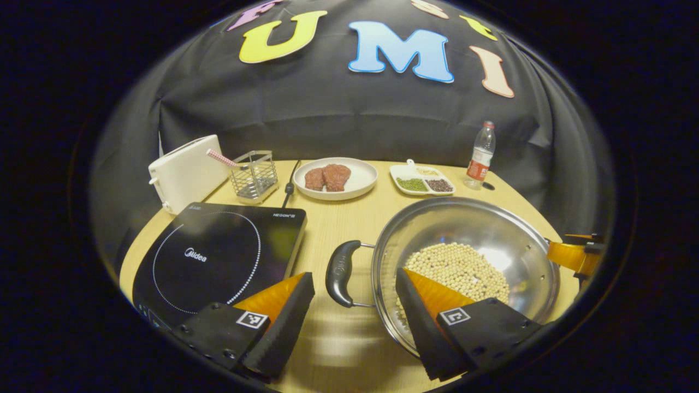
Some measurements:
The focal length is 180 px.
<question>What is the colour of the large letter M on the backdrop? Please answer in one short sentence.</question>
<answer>The letter M is blue.</answer>
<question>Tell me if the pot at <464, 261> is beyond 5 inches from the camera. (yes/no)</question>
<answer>yes</answer>
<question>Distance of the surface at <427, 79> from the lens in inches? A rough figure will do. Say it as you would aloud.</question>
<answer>fifteen inches</answer>
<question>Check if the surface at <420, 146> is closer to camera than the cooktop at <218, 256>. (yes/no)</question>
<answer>no</answer>
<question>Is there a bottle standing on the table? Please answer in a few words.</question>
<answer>Yes, there is a bottle.</answer>
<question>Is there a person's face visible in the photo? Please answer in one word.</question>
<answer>No</answer>
